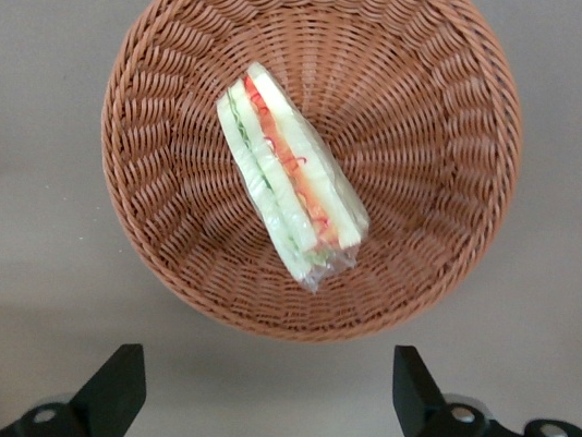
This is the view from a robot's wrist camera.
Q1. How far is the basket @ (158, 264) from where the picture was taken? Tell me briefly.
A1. The camera is separated from the basket @ (158, 264) by 330 mm.

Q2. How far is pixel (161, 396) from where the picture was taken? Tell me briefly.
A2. The camera is separated from pixel (161, 396) by 457 mm.

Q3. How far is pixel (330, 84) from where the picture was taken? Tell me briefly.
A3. The camera is separated from pixel (330, 84) by 312 mm.

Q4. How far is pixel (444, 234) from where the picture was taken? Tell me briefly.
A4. The camera is separated from pixel (444, 234) by 332 mm.

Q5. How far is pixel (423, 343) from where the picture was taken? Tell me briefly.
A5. The camera is separated from pixel (423, 343) by 415 mm.

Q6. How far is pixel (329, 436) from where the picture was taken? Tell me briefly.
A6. The camera is separated from pixel (329, 436) by 467 mm.

